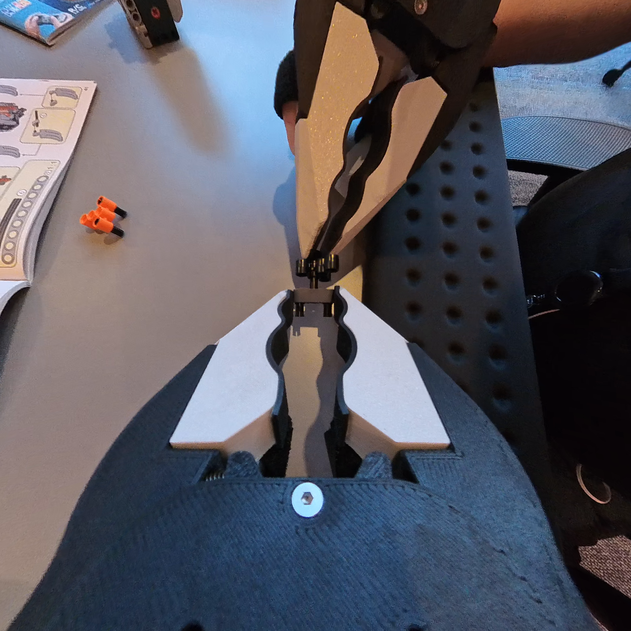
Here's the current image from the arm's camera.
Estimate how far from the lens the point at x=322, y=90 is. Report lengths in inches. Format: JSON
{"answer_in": 4.4}
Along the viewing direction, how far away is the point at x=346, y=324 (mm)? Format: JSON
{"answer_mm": 104}
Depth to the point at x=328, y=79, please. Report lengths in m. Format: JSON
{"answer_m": 0.112}
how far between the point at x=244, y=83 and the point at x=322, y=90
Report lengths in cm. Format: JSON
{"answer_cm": 17.2}
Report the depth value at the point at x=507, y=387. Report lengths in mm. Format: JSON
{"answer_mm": 144}
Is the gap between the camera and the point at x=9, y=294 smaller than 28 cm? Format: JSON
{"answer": true}
